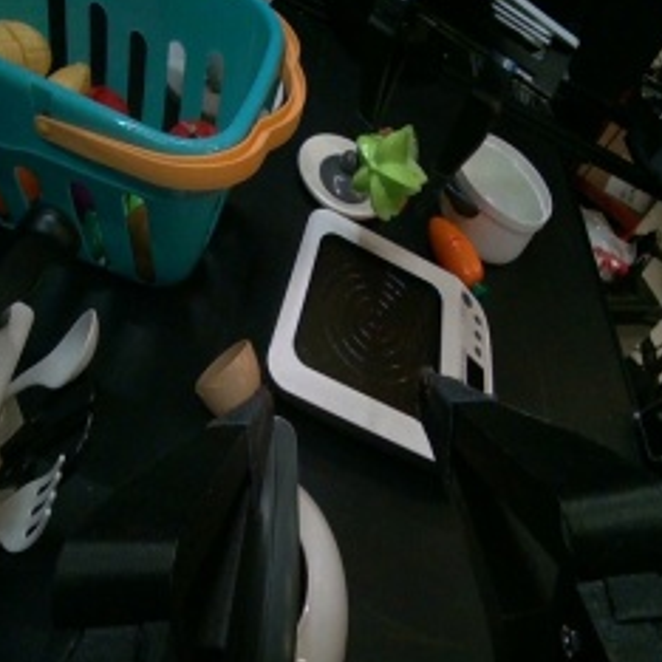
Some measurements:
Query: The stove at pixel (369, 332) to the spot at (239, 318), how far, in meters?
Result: 0.096
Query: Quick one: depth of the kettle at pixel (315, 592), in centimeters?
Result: 21.4
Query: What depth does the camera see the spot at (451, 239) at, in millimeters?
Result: 424
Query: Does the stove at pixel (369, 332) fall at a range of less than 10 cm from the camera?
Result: no
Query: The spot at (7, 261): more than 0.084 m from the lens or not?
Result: yes
